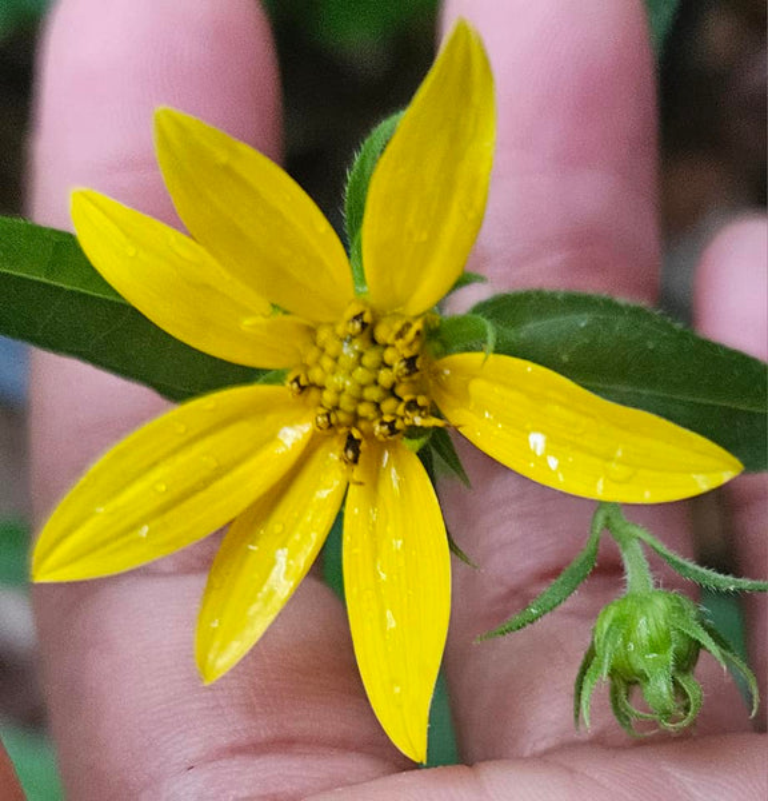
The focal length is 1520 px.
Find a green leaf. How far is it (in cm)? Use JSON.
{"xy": [638, 363], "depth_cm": 12.3}
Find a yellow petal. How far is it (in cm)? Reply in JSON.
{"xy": [396, 590], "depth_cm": 11.6}
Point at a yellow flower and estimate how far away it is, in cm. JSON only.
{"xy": [332, 391], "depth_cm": 12.0}
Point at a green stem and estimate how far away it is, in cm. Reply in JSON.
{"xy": [628, 550], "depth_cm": 12.0}
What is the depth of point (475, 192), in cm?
10.8
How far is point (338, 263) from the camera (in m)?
0.12
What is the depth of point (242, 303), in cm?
11.5
